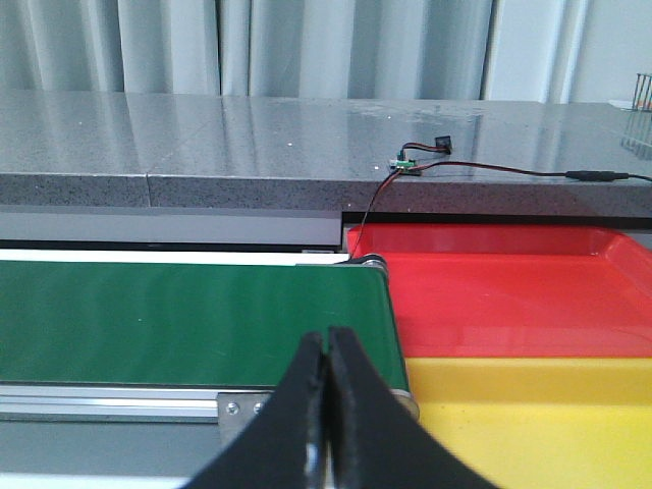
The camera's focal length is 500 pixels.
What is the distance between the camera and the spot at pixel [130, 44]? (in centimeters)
107.8 cm
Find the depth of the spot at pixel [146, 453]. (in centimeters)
31.9 cm
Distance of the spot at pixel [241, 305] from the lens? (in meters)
0.364 m
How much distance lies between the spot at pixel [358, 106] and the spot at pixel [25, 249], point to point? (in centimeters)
66.7 cm
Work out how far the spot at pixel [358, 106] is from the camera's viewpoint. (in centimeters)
103.5 cm
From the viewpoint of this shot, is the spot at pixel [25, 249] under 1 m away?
Yes
